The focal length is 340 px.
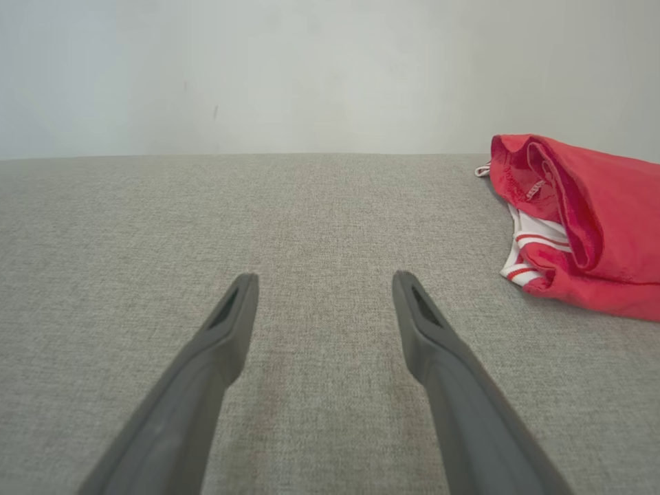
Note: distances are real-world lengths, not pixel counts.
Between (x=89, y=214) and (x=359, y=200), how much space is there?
7.32 inches

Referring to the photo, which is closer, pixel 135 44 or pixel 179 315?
pixel 179 315

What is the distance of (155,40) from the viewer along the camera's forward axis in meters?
0.455

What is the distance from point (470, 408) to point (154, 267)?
0.568 feet

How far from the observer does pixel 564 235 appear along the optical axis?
0.192 metres

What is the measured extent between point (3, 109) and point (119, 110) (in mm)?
181

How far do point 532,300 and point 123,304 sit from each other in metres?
0.202

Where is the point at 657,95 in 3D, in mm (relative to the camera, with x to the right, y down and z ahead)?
(459, -215, 459)

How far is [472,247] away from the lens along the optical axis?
20.0 cm

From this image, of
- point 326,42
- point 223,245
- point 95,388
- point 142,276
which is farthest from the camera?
point 326,42

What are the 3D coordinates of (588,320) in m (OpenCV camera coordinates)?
(0.124, 0.035, 0.155)

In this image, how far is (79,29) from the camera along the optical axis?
450 mm

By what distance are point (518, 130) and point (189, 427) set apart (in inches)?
22.44

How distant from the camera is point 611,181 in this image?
7.27 inches

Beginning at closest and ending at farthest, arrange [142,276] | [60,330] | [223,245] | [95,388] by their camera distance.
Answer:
[95,388] < [60,330] < [142,276] < [223,245]

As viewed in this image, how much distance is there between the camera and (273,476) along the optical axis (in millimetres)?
104

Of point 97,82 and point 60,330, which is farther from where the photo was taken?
point 97,82

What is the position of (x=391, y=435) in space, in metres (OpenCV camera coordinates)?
(0.022, 0.066, 0.114)

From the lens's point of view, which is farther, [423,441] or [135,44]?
[135,44]

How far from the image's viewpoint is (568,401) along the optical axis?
12.3cm

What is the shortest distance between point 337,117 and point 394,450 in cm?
46.8

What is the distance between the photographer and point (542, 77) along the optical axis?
1.503ft

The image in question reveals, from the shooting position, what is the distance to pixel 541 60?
0.448 m
